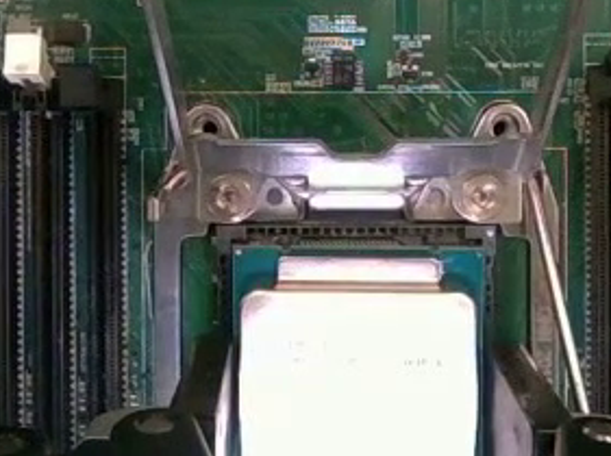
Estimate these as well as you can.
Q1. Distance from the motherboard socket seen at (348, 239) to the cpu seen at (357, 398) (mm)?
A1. 29 mm

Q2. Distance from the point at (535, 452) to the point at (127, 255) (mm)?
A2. 83 mm

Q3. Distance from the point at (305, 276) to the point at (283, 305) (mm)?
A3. 9 mm

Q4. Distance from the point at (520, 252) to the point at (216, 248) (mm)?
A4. 57 mm

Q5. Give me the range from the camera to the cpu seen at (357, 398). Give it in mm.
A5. 146 mm

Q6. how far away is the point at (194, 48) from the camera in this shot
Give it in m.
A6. 0.161 m

